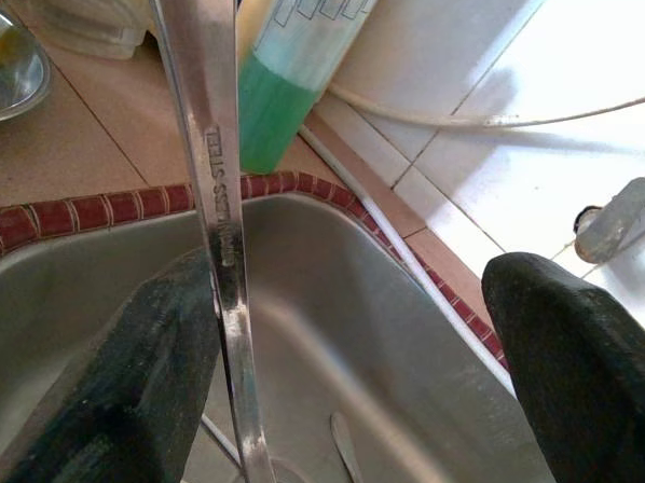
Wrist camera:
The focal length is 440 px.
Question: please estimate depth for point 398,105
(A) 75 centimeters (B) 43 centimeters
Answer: B

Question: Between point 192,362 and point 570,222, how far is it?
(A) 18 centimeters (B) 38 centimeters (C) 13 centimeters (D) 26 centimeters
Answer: B

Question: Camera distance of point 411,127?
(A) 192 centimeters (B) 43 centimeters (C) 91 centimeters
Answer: B

